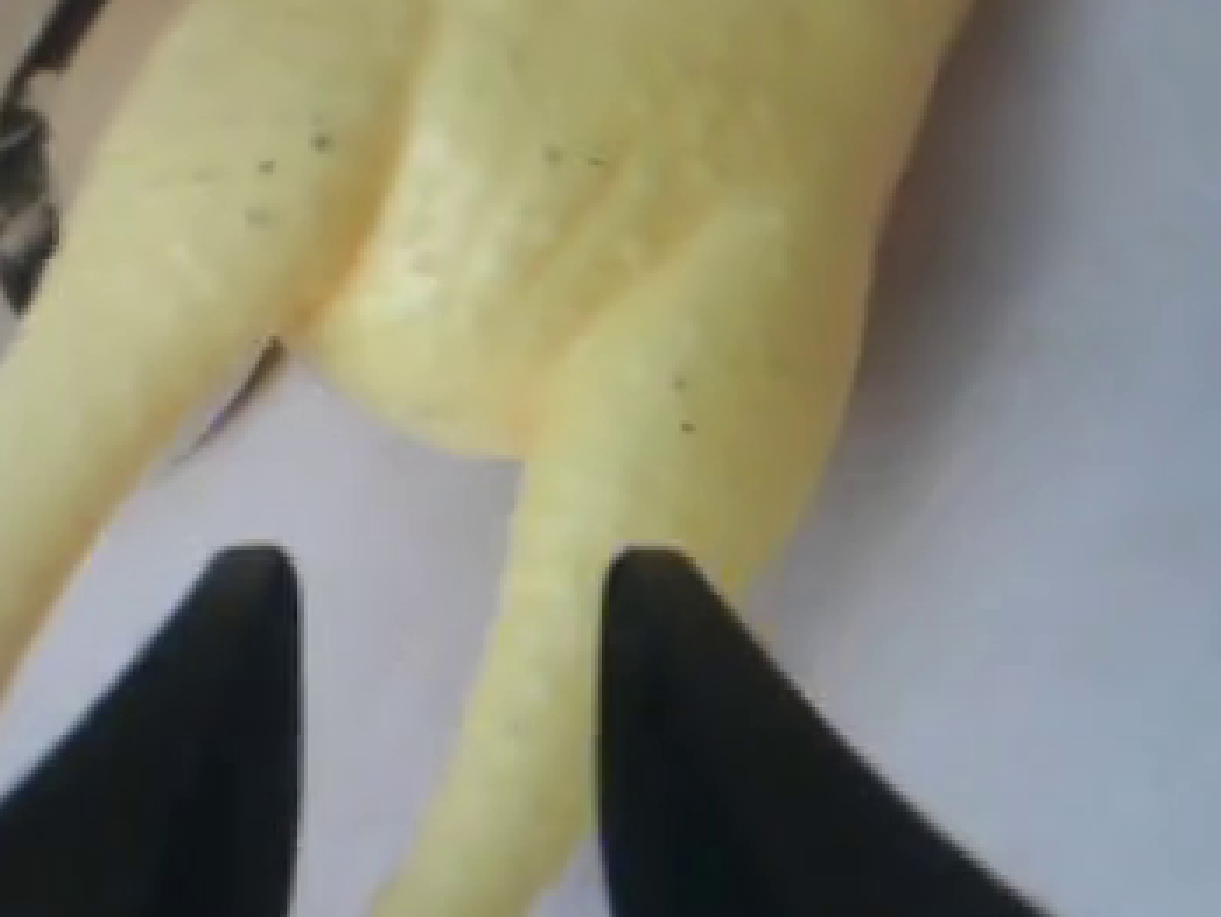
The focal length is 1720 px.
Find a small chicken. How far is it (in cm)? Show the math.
Location: (530, 131)
Endpoints: (125, 106), (832, 444)
Size in the image = sqrt((832 - 125)**2 + (444 - 106)**2) = 784 px
Actual size ~ 8.4 cm
Distance from the camera = focal length * actual size / size in the image = 1720 * 8.4 / 784 = 18.4 cm
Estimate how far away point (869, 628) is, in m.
0.213
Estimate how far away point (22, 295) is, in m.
0.223
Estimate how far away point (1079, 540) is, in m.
0.204
